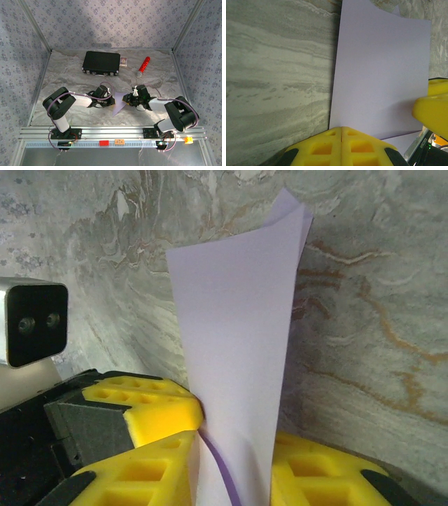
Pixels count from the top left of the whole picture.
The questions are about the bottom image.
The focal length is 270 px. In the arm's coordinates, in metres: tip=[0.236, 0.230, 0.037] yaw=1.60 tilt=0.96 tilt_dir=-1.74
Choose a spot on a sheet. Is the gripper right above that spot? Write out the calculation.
Sheet: at (237, 344)
Going straight down, the gripper lands at: (250, 431)
Gap right in the image ≈ -0.013 m
Gap up in the image ≈ 0.028 m
Image right, in the arm's axes = (cos(yaw), sin(yaw)) = (cos(1.60), sin(1.60)) = (-0.029, 1.000)
Image up, in the arm's axes = (-sin(yaw), cos(yaw)) = (-1.000, -0.029)
Move = gap right × image right + gap up × image up = -0.013 × (-0.029, 1.000) + 0.028 × (-1.000, -0.029) = (-0.028, -0.014) m
Target = tip + move = (0.236, 0.230) + (-0.028, -0.014) = (0.208, 0.216) m
Distance to move = √((-0.028)² + (-0.014)²) = 0.031 m
Lined up (within 0.02 m)? 0.031 ≥ 0.02, so no
